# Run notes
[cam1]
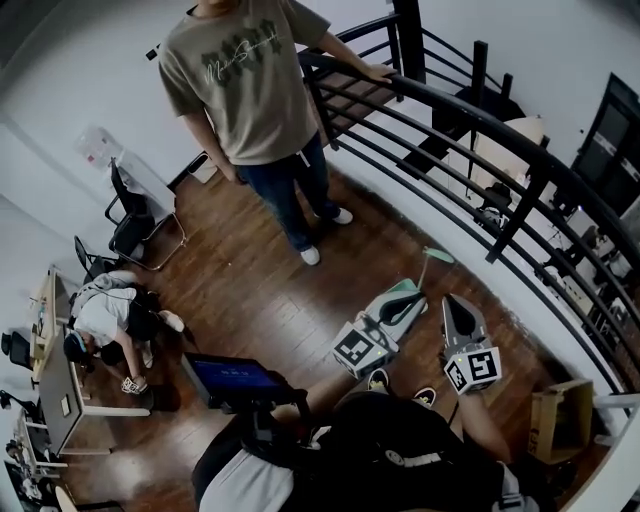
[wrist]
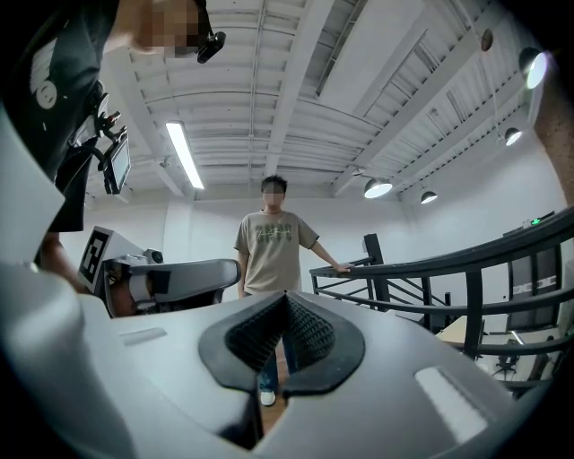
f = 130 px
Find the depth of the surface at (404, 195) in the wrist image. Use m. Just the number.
4.3
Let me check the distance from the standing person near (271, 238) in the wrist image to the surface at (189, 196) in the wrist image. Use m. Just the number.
2.8
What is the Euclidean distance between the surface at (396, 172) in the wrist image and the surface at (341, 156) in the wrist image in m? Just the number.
2.2
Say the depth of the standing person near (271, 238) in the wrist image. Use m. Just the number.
0.9
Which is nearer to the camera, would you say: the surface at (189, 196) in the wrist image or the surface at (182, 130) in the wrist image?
surface at (182, 130) in the wrist image
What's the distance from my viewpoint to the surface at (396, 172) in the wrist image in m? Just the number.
3.1
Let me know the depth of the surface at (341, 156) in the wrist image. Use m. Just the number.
2.5
